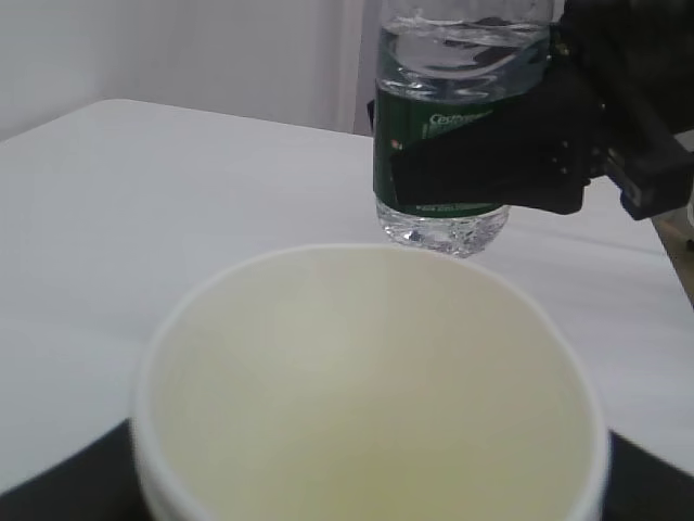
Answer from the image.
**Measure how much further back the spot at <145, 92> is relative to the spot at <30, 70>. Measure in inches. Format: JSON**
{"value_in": 6.6}

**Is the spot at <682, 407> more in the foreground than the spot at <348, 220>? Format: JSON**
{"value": true}

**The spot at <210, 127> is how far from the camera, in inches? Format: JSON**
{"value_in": 22.7}

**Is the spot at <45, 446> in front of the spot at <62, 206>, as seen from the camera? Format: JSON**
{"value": true}

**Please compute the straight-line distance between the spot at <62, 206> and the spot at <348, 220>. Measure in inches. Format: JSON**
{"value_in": 8.6}

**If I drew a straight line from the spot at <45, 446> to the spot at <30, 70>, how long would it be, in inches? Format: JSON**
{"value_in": 16.4}

